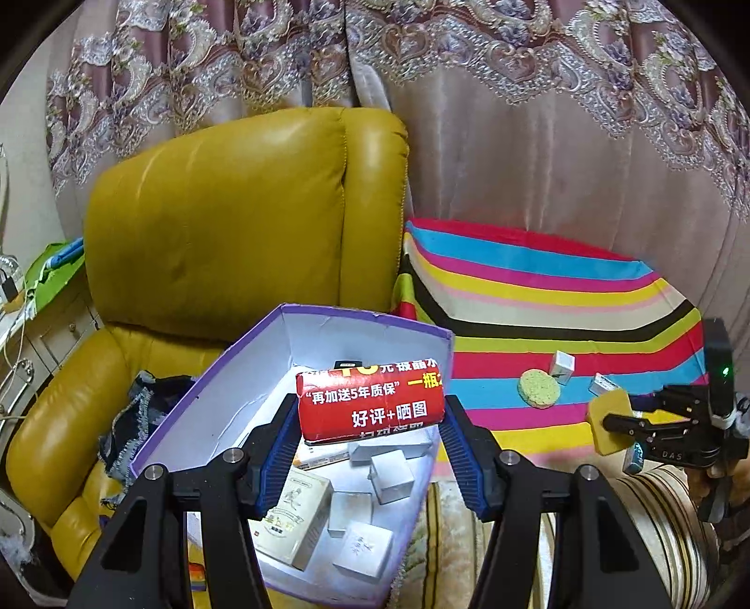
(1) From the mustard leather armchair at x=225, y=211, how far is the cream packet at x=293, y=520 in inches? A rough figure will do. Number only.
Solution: 15
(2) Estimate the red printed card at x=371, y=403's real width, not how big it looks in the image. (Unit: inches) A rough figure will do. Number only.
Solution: 1
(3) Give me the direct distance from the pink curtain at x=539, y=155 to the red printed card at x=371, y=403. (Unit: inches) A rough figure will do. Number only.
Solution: 27
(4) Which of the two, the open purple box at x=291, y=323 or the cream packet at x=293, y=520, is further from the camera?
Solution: open purple box
